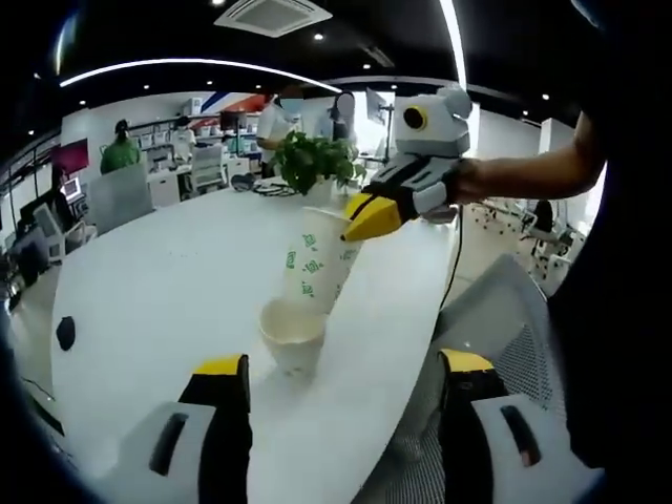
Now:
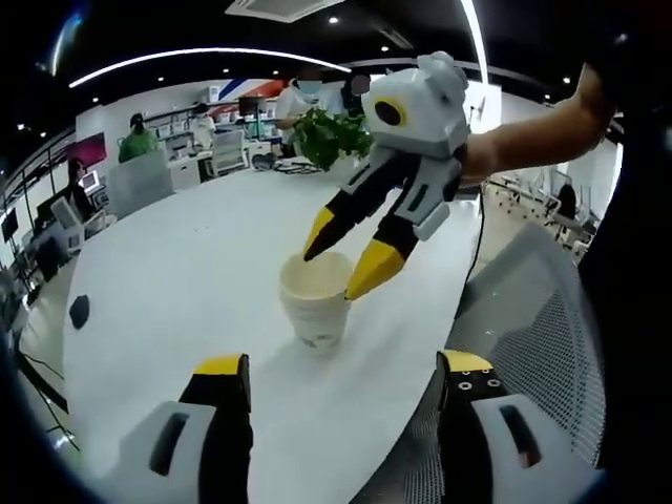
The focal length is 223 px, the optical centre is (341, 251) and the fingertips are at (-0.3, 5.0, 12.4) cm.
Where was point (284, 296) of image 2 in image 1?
[267, 336]
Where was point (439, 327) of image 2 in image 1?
[415, 351]
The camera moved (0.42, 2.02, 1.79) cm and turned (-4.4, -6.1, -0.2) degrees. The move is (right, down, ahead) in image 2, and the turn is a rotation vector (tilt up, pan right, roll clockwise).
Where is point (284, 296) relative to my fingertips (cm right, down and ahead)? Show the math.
Match in image 1: (267, 336)
Lens distortion: too large to triangulate
Depth by eye ≈ 19.6 cm
Right of the camera ≈ -5.3 cm
Down from the camera ≈ 4.2 cm
Offset = (right, down, depth) - fingertips = (-5.3, 4.2, 19.6) - (-0.3, 5.0, 12.4) = (-5.0, -0.8, 7.2) cm
Between the fingers? no
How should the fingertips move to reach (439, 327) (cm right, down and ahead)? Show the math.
Match in image 1: (415, 351)
Lens distortion: too large to triangulate
Depth by eye ≈ 28.2 cm
Right of the camera ≈ 13.9 cm
Down from the camera ≈ 10.8 cm
Offset = (right, down, depth) - fingertips = (13.9, 10.8, 28.2) - (-0.3, 5.0, 12.4) = (14.2, 5.8, 15.8) cm
Between the fingers? no
